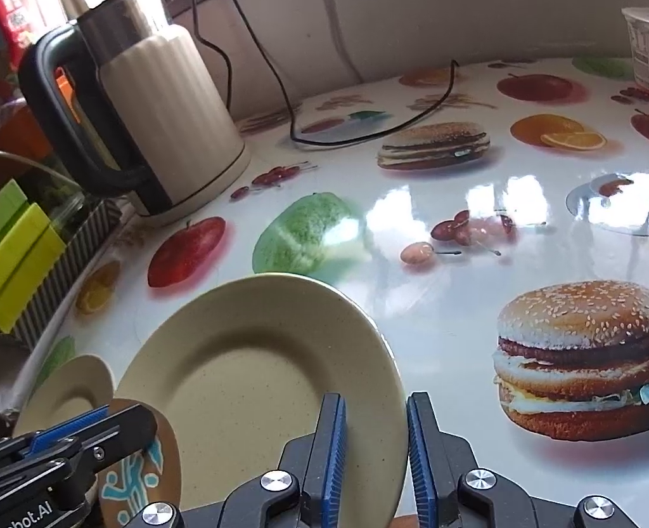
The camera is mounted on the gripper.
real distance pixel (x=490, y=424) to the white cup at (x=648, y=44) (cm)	38.7
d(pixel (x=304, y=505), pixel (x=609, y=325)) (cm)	15.5
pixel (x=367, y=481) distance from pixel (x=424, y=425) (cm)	2.7
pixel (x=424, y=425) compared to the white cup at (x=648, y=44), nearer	pixel (x=424, y=425)
